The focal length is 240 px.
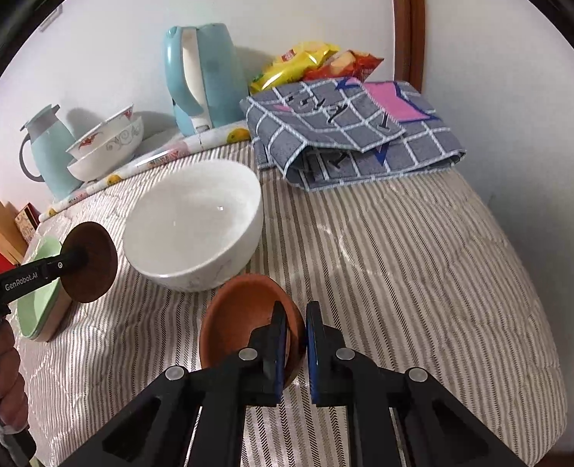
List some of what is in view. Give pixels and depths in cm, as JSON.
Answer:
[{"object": "folded grey checked cloth", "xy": [349, 132], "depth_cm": 26.3}, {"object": "large white bowl", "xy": [196, 224], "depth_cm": 21.6}, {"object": "smaller orange-brown bowl", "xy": [242, 320], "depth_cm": 12.2}]

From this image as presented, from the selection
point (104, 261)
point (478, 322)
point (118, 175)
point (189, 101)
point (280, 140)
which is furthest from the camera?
point (118, 175)

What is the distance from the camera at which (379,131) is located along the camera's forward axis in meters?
0.26

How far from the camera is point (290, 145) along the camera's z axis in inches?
8.44

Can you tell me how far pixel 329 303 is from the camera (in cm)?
17.0

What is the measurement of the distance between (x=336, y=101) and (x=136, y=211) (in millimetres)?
272

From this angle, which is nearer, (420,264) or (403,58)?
(420,264)

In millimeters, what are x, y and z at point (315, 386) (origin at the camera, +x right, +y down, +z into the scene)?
(8, 47, 62)

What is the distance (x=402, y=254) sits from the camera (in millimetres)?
186

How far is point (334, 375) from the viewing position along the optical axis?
0.07 meters

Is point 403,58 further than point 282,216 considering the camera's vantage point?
Yes

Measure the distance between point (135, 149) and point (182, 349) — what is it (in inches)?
16.09

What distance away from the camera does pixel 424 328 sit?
0.471ft

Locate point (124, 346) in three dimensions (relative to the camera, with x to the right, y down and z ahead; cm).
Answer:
(-15.2, 10.0, 16.0)

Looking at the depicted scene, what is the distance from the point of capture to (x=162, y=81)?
1.281ft

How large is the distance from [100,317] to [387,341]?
274 mm

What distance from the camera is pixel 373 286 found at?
0.17 m

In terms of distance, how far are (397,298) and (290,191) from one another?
0.16 metres
